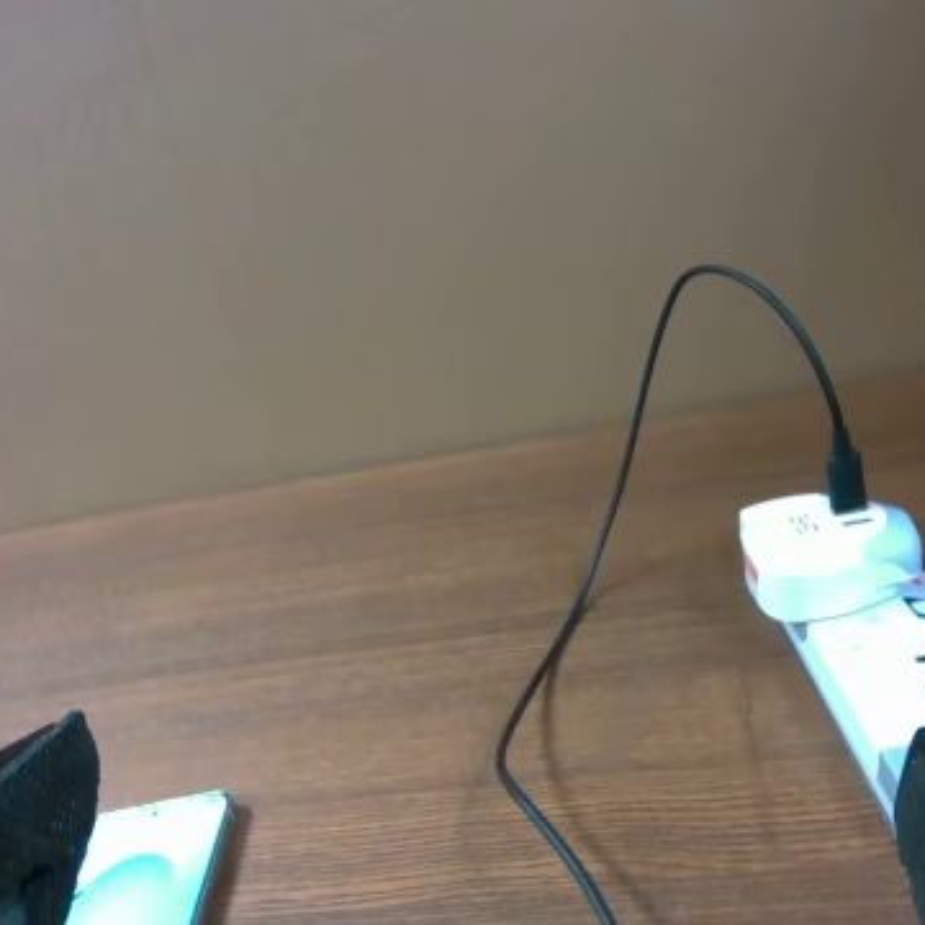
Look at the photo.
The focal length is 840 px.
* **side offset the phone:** 141 mm left
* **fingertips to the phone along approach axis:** 170 mm
